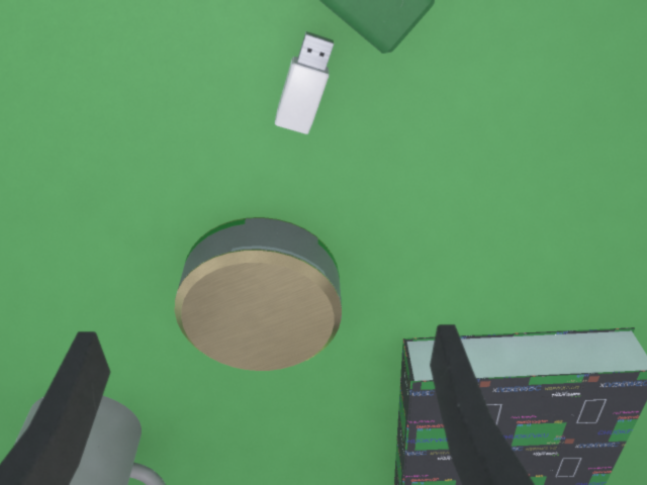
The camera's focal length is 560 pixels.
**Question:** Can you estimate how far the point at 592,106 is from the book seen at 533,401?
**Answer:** About 0.174 m

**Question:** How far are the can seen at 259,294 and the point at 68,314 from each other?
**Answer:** About 0.130 m

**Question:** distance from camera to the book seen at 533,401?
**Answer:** About 0.330 m

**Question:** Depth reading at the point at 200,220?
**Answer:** About 0.286 m

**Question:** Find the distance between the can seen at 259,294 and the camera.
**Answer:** About 0.271 m

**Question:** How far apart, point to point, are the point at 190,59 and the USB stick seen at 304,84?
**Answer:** About 0.050 m

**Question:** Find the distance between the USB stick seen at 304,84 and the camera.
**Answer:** About 0.233 m

